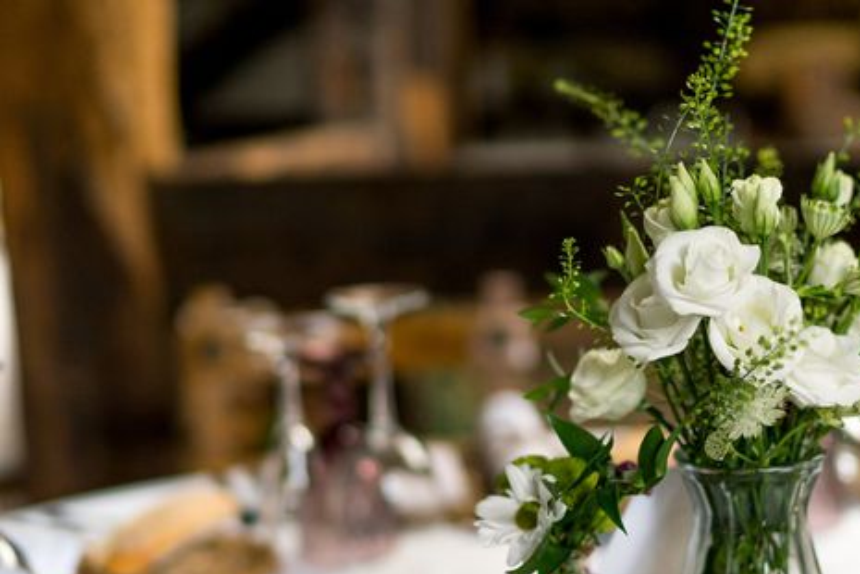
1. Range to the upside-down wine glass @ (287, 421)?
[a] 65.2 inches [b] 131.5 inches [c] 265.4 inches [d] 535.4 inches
[a]
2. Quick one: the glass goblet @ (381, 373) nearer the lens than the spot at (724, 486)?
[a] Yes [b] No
[b]
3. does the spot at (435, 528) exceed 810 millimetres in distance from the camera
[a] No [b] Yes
[b]
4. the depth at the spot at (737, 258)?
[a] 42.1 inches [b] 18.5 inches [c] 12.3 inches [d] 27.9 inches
[a]
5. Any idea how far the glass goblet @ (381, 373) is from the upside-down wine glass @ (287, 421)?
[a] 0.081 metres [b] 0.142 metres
[a]
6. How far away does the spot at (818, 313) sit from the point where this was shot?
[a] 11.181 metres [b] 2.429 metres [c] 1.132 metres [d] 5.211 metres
[c]
